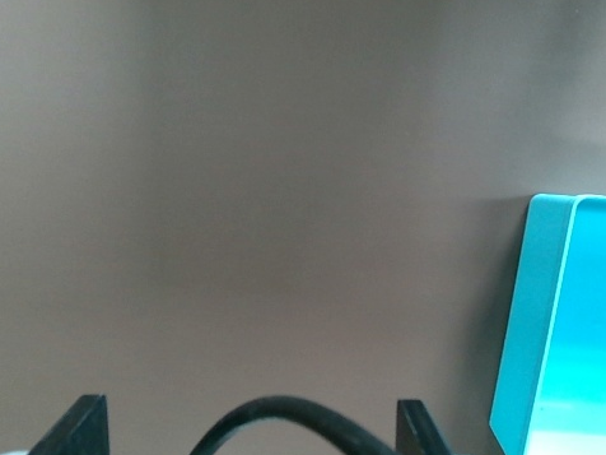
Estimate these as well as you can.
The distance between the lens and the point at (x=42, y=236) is 50 cm.
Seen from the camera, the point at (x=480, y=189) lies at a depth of 51 cm.
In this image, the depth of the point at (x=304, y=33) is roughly 48 cm.
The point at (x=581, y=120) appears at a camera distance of 51 cm.
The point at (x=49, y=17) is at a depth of 46 cm.
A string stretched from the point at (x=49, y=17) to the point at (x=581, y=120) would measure 54 cm.
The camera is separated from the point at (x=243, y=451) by 55 cm.
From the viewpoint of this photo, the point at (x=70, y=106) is 48 cm away.
